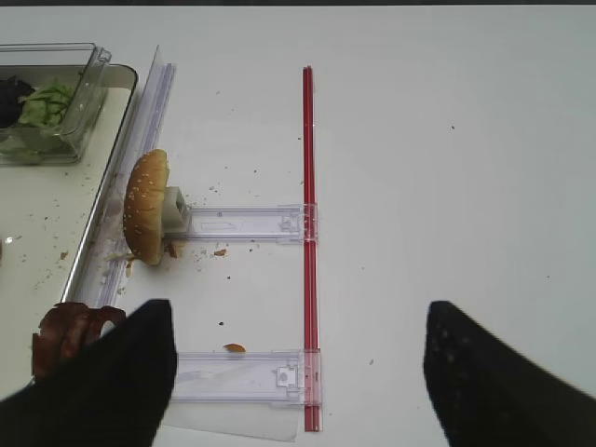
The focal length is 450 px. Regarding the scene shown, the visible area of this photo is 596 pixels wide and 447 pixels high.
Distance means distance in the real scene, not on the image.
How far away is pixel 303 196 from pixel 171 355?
1.050 feet

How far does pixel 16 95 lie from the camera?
0.479m

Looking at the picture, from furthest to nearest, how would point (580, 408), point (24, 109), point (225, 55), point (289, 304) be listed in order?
point (225, 55), point (24, 109), point (289, 304), point (580, 408)

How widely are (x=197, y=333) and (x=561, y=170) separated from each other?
14.72 inches

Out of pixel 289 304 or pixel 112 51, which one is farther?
pixel 112 51

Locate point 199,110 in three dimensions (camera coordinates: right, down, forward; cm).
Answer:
(-11.1, -11.0, 50.3)

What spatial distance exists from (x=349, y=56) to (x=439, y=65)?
4.25 inches

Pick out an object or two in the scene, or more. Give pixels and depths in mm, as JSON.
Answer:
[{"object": "meat patties", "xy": [70, 334], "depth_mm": 287}]

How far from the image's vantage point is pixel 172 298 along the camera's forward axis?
1.208ft

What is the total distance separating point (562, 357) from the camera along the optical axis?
1.117 ft

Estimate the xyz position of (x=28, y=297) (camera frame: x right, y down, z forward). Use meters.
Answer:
(-0.217, 0.070, 0.366)

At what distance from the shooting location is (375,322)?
0.356 m

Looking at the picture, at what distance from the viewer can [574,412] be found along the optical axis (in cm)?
7.0

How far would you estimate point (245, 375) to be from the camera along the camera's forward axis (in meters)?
0.331

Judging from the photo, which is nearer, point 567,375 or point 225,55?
point 567,375

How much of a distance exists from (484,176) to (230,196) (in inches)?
9.73

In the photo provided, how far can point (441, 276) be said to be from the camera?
38.0 cm

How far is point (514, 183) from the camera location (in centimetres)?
44.0
